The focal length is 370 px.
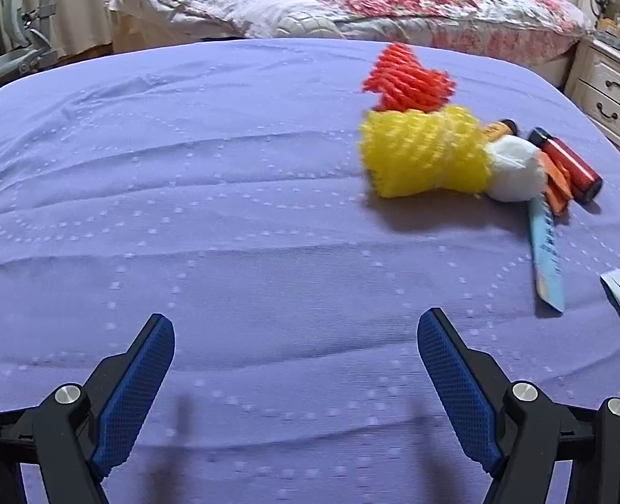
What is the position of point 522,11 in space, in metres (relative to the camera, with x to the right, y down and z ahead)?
(0.700, -0.750, 0.840)

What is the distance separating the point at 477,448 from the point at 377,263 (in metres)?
0.109

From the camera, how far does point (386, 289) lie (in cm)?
16.3

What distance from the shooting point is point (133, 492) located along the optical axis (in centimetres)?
10.0

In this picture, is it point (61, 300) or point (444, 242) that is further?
point (444, 242)

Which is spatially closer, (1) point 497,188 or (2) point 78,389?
(2) point 78,389

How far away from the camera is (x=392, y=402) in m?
0.130

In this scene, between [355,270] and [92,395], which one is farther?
[355,270]

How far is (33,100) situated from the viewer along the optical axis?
29.8 centimetres

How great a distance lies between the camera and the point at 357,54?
13.84 inches

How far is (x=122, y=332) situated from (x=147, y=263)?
0.125 feet

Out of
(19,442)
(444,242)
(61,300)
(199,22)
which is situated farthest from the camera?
(199,22)

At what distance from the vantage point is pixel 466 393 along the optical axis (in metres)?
0.082

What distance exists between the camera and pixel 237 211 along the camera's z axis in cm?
19.1

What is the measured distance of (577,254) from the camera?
17.7 cm

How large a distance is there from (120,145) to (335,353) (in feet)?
0.674

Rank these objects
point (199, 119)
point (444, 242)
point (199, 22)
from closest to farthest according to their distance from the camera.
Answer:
point (444, 242), point (199, 119), point (199, 22)

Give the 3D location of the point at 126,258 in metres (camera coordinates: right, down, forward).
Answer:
(-0.091, 0.005, 0.167)

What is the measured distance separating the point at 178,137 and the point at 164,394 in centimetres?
17.9

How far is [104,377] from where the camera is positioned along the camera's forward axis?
0.080 meters

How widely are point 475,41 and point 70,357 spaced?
38.55 inches

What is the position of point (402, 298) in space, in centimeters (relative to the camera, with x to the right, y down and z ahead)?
(4.1, 2.1, 16.0)

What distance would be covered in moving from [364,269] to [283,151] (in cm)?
10.2
